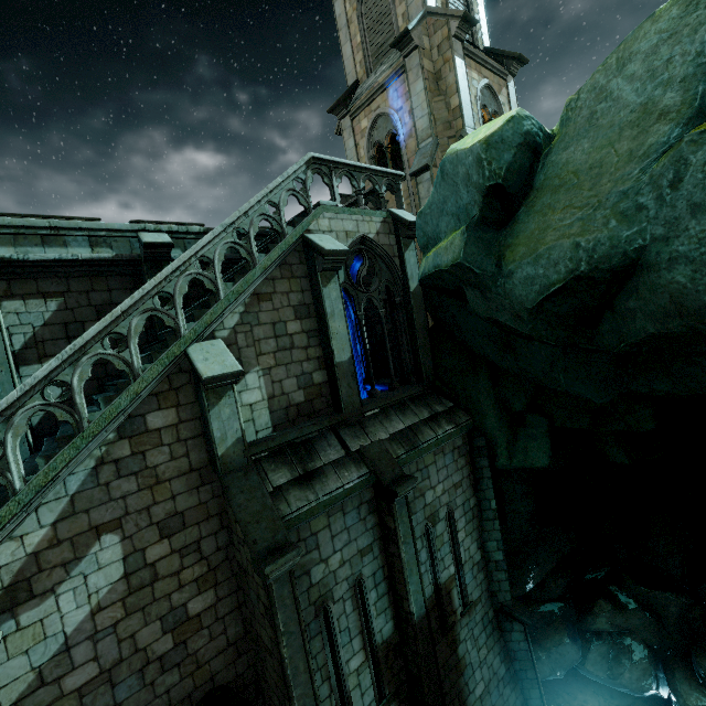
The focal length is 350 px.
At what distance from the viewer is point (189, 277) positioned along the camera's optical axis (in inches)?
275

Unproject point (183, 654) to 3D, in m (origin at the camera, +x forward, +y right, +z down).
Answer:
(6.56, -3.15, 5.61)

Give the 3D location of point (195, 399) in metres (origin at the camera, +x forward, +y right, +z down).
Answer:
(6.99, -3.11, 0.93)

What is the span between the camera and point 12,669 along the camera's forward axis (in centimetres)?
517

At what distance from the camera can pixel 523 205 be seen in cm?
567

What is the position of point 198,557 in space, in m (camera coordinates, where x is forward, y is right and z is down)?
(6.82, -2.99, 3.95)

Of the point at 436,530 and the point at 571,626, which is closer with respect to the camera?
the point at 436,530

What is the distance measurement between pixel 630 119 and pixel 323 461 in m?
7.42

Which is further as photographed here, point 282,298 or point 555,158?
point 282,298

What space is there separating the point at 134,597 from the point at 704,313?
30.0ft

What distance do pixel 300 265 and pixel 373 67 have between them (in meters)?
13.2

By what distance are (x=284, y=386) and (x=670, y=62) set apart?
7752 millimetres

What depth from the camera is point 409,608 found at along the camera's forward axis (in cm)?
810

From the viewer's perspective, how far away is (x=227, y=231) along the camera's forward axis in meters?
7.49

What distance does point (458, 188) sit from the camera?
634 cm

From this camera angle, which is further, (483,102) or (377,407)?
(483,102)

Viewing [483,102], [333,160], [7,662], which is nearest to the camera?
[7,662]

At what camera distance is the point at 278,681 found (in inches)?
251

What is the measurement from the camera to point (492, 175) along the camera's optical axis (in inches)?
210

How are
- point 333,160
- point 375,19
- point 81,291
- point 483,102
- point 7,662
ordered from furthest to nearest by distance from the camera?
1. point 375,19
2. point 483,102
3. point 333,160
4. point 81,291
5. point 7,662

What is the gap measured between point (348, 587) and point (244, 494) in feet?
10.9

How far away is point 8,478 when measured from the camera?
5.19 meters

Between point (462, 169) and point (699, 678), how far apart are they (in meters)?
21.3
